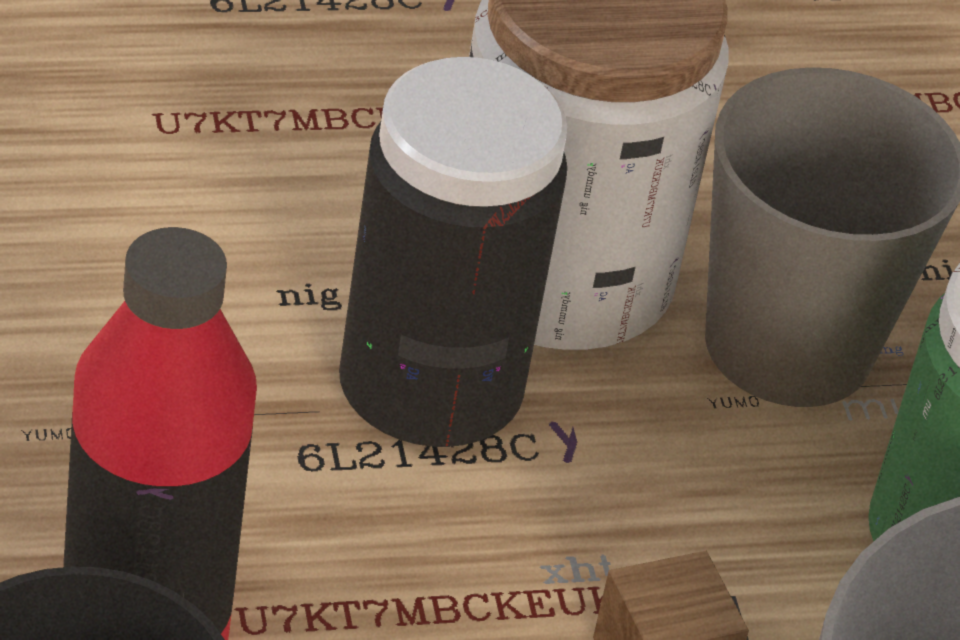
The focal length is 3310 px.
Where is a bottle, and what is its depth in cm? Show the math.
Location: (164, 428)
Opposite edges: (72, 418), (251, 439)
Apparent size = sqrt((251 - 72)**2 + (439 - 418)**2) = 180 px
True size ~ 5.5 cm
Depth = focal length * true size / apparent size = 3310 * 5.5 / 180 = 101.1 cm
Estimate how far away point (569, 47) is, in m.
1.123
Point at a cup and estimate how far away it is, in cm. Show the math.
Location: (800, 278)
Opposite edges: (825, 404), (842, 70)
Apparent size = sqrt((842 - 825)**2 + (404 - 70)**2) = 334 px
True size ~ 12.1 cm
Depth = focal length * true size / apparent size = 3310 * 12.1 / 334 = 119.9 cm
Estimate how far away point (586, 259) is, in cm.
117.3
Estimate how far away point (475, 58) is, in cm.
111.8
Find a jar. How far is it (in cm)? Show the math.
Location: (453, 251)
Opposite edges: (424, 445), (484, 59)
Apparent size = sqrt((484 - 424)**2 + (445 - 59)**2) = 391 px
True size ~ 14.1 cm
Depth = focal length * true size / apparent size = 3310 * 14.1 / 391 = 119.4 cm
